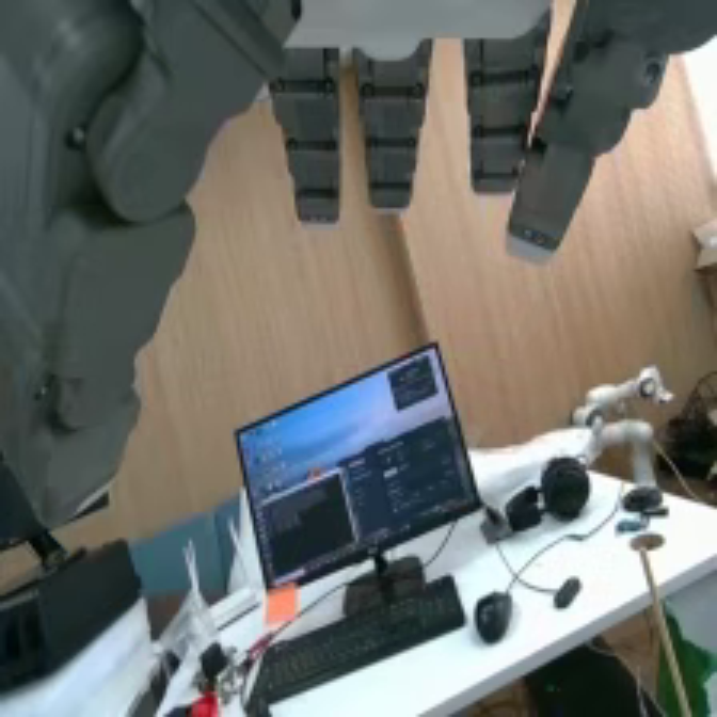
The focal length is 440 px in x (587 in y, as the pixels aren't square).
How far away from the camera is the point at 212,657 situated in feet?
3.245

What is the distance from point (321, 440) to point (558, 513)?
57.9 centimetres

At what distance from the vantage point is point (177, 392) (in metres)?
2.726

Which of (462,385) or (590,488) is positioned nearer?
(590,488)

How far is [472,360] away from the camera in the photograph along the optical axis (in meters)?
2.661

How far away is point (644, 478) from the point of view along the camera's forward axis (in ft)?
8.193

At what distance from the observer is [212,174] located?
9.316 ft

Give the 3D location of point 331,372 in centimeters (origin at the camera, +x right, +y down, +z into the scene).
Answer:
(-20.4, 7.5, 282.6)

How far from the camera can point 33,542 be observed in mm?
1136

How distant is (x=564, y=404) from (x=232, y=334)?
83.28 inches

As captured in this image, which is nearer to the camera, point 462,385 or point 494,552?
point 494,552

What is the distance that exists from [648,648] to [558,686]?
0.898m

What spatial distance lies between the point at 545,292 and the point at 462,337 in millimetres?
594

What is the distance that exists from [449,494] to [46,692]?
90.2 centimetres

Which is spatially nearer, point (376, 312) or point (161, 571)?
point (161, 571)

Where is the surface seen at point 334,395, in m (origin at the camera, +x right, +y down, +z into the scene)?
(-0.072, 0.072, 1.104)

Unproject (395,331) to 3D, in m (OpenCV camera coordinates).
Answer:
(0.210, -0.128, 2.872)

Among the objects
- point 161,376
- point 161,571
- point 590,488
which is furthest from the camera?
point 161,376

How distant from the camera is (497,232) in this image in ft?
8.941

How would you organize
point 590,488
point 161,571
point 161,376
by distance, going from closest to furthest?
point 590,488
point 161,571
point 161,376

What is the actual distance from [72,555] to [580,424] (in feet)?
8.001

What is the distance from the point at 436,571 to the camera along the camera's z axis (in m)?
1.058

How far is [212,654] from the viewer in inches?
39.15
